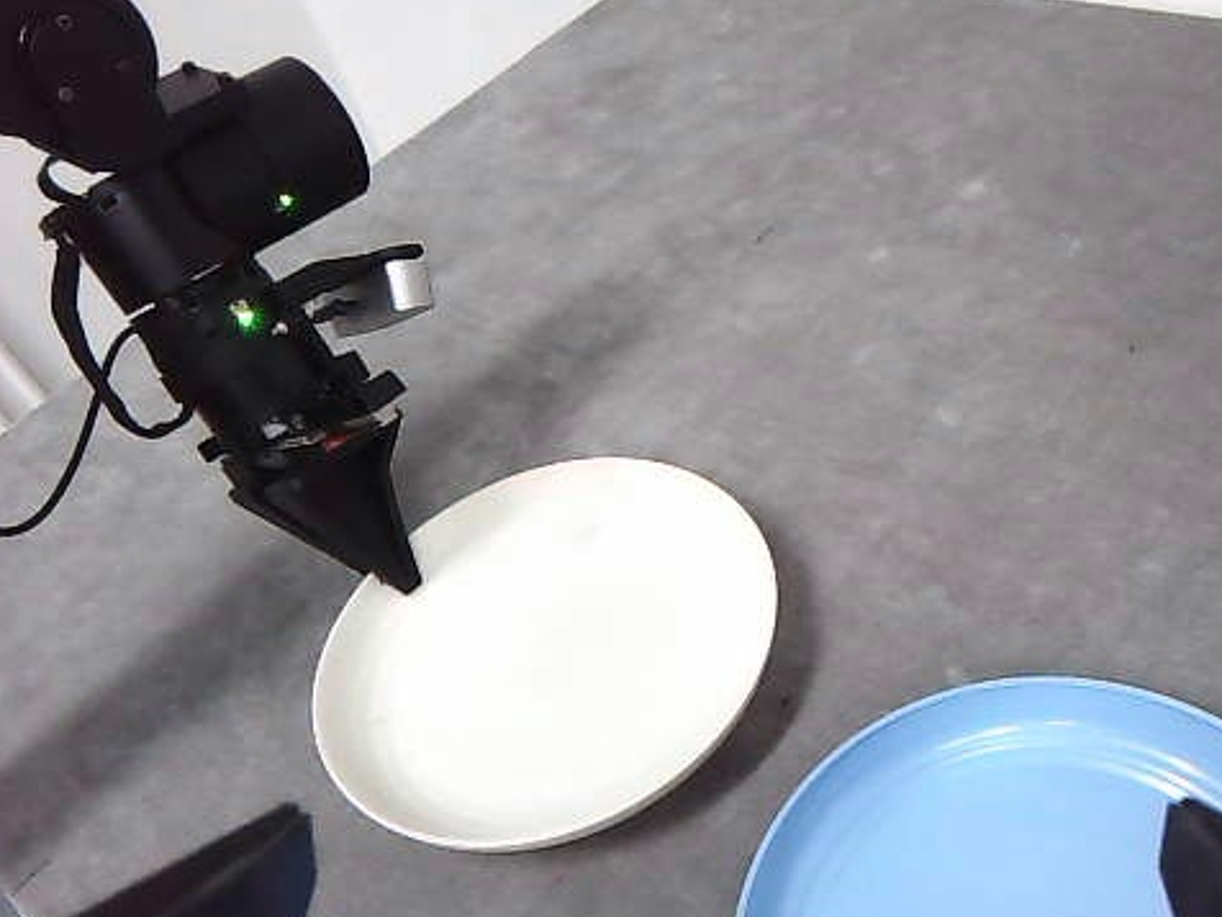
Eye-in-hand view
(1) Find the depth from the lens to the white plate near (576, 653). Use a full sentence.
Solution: In this image, the depth of the white plate near (576, 653) is roughly 488 millimeters.
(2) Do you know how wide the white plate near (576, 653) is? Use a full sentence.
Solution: Width-wise, the white plate near (576, 653) comes in at 194 millimeters.
